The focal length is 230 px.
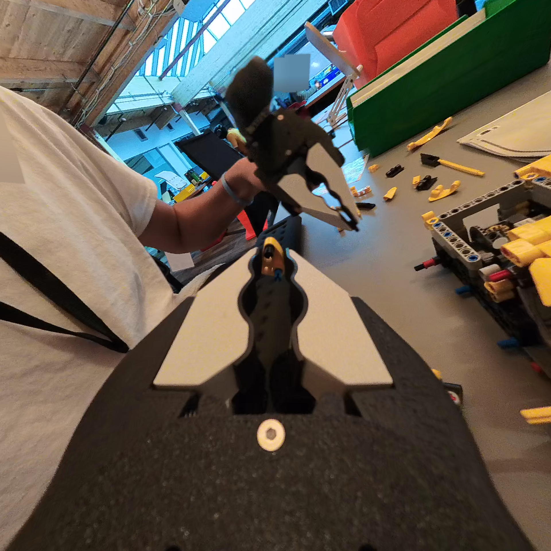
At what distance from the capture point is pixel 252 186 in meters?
0.360

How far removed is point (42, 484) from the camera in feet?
0.545

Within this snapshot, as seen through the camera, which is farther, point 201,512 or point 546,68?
point 546,68

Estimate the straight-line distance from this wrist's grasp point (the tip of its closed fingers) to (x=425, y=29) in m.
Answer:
1.054

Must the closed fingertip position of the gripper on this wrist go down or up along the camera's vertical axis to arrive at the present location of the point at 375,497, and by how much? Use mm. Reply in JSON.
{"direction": "down", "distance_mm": 55}

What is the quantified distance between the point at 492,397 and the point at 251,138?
0.312 meters

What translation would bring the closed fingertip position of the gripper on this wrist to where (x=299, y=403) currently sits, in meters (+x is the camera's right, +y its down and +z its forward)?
(0.020, 0.114, 0.026)

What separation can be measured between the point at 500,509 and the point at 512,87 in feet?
1.863

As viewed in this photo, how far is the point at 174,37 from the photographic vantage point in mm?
4762

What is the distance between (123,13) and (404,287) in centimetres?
542.9

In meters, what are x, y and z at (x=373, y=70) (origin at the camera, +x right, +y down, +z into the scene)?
(0.340, -0.712, 0.804)

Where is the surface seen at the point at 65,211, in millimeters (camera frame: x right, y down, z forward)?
(-234, -71, 258)

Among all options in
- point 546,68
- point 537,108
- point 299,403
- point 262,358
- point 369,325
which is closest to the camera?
point 369,325

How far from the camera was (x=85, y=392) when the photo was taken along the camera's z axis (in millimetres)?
207

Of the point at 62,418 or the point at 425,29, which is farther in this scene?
the point at 425,29

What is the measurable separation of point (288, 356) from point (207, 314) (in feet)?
0.499

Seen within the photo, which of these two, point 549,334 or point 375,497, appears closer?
point 375,497

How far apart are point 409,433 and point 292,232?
0.355 m

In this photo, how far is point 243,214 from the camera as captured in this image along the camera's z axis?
8.058ft

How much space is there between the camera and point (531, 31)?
12.93 inches

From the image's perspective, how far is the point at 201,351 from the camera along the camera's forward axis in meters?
0.072

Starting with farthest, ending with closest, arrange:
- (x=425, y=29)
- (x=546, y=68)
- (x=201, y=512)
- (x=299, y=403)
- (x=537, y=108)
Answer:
(x=425, y=29)
(x=546, y=68)
(x=537, y=108)
(x=299, y=403)
(x=201, y=512)

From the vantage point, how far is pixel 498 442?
0.381 feet

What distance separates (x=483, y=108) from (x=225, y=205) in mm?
441

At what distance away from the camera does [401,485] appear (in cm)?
4.3

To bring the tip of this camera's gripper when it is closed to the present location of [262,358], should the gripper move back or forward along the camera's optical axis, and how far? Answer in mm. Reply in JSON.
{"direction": "forward", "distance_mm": 69}

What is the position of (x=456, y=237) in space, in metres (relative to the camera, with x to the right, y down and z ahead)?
(0.131, -0.028, 0.168)
